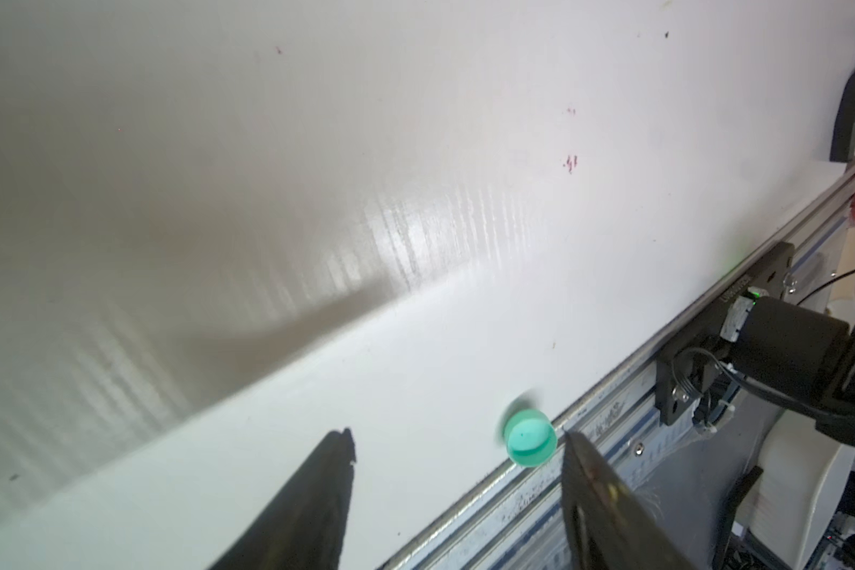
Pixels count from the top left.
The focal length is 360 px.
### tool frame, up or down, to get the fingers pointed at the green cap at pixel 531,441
down

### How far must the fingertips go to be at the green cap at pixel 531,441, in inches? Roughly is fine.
approx 4in

